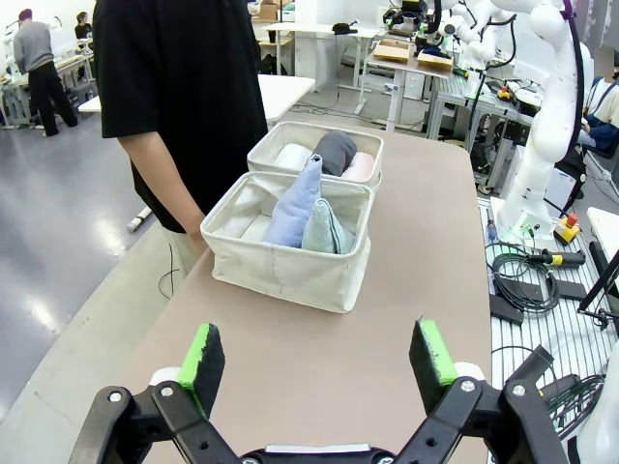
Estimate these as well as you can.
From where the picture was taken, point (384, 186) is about 921 mm away.
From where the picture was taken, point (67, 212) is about 2249 mm away.
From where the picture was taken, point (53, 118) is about 3227 mm away.
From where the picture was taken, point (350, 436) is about 448 mm away.
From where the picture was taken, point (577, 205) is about 2492 mm away.
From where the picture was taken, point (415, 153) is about 1071 mm away.
